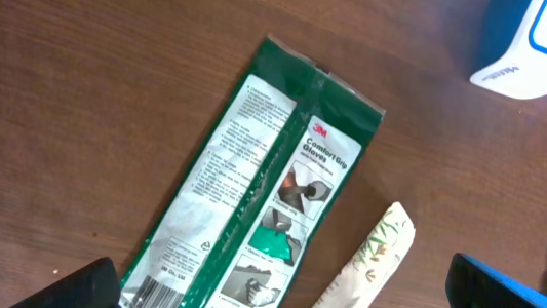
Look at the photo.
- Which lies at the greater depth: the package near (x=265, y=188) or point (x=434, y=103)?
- Point (x=434, y=103)
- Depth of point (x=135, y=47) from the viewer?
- About 11.7 inches
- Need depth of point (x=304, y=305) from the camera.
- About 12.7 inches
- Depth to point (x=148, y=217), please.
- About 11.6 inches
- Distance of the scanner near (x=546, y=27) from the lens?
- About 11.7 inches
